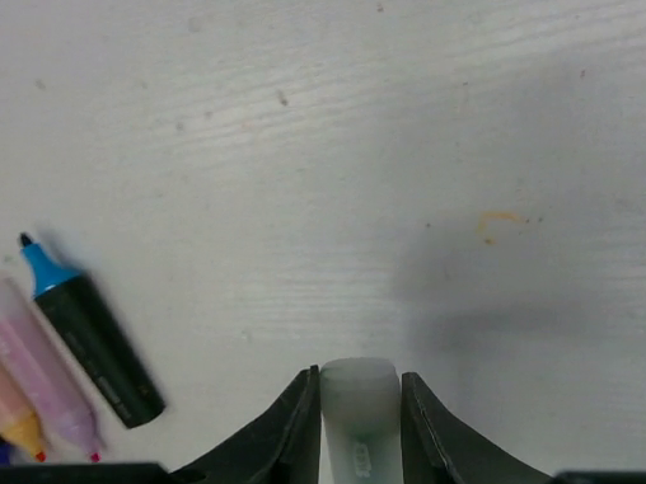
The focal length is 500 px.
Any idea how wide the black blue-tipped highlighter pen located at x=69, y=301 is? Use m. No need to be exact. Digits only. -> 0.02
Along the viewing direction, how far away is the black blue-tipped highlighter pen located at x=69, y=301? Use m. No need to be exact. Digits only. -> 0.21
Let me know the length of the black blue-tipped highlighter pen located at x=69, y=301. Use m. No need to be exact. Digits only. -> 0.10
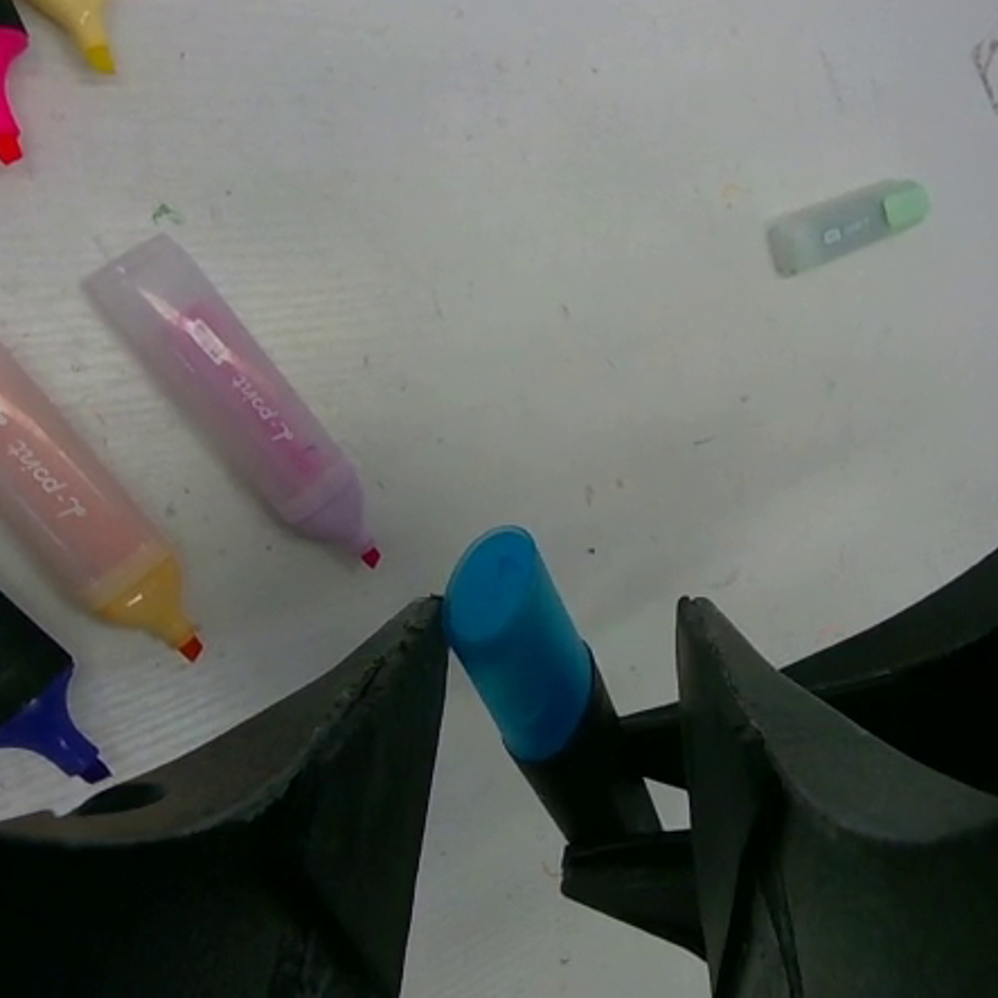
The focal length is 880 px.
Along the viewing direction, how far away is the blue cap located at x=514, y=638? Use m. No need to be exact. Digits only. -> 0.14
Let me know the length of the blue cap located at x=514, y=638. Use m. No need to be exact. Digits only. -> 0.04
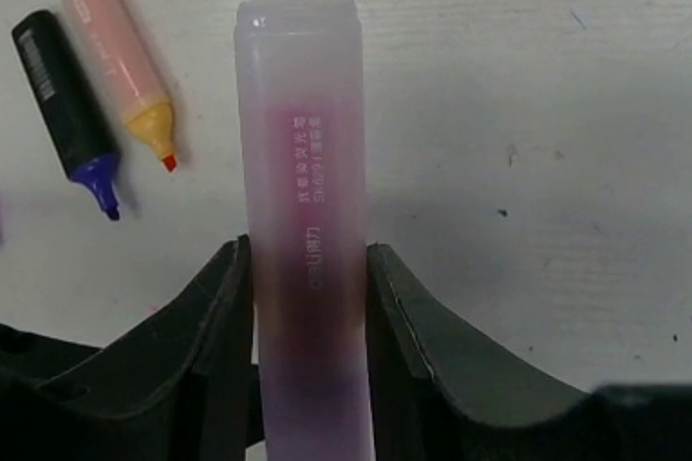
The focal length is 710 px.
Along the viewing direction, how far away is the pink highlighter located at x=299, y=44? Use m. No need to be exact. Digits only. -> 0.13
Let me know the length of the blue-tipped highlighter located at x=82, y=140. Use m. No need to be exact. Digits only. -> 0.10
